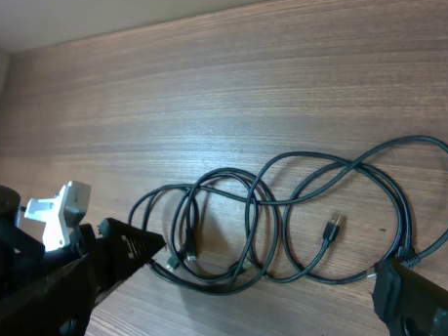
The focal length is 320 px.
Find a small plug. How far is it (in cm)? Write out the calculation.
Position in the image: (331, 232)
Edge pixels: (328, 240), (337, 214)
Span in pixels = sqrt((337 - 328)^2 + (240 - 214)^2) = 28 px
Real span: about 3.1 cm
Depth = focal length * real span / span in pixels = 320 * 3.1 / 28 = 35.4 cm
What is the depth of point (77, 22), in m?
0.627
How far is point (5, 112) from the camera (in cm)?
79.2
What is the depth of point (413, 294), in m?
0.077
